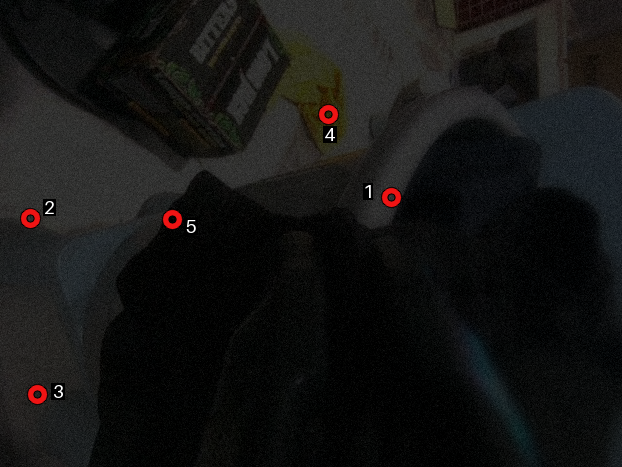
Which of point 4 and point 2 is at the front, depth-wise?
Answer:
Point 2
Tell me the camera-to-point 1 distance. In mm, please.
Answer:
120 mm
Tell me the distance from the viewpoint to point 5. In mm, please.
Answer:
128 mm
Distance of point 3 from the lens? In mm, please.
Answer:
581 mm
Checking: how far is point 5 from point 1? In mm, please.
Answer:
71 mm
